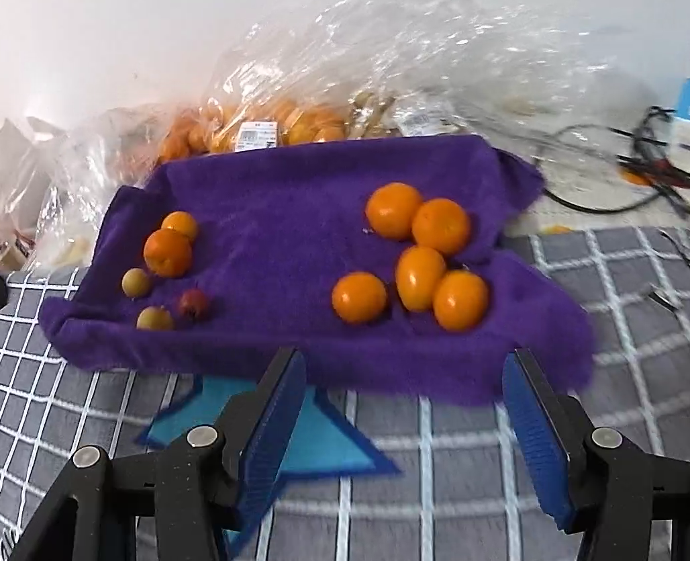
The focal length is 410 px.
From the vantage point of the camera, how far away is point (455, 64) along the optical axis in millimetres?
348

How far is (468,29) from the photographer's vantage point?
0.329 meters

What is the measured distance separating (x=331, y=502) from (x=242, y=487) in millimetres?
152

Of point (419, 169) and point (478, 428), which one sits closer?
point (478, 428)

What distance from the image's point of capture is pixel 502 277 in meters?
0.228

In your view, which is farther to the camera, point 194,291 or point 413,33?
point 413,33

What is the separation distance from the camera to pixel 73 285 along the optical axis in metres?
0.348

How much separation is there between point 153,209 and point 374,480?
1.041 feet

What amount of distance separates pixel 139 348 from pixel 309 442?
0.430 ft

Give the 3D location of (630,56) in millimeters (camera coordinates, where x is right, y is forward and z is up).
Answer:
(325, 343, 259)

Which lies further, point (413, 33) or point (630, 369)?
point (413, 33)

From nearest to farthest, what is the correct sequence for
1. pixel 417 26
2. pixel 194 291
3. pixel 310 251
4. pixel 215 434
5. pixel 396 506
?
pixel 215 434, pixel 396 506, pixel 194 291, pixel 310 251, pixel 417 26

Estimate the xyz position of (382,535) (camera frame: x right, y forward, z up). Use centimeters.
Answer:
(1.4, 17.8, -12.7)

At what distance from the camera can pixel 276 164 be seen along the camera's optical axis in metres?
0.370

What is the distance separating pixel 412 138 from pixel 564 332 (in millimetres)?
214

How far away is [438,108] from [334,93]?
12.3 cm

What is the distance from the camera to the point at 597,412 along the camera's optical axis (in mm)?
187

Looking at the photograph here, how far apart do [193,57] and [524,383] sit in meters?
0.545

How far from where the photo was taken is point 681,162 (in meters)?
0.286

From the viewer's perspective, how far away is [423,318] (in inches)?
9.72

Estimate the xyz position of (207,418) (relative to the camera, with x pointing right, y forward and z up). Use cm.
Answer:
(-8.8, 24.3, -8.7)

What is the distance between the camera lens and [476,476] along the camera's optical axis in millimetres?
187

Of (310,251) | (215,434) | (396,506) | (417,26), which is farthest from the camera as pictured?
(417,26)
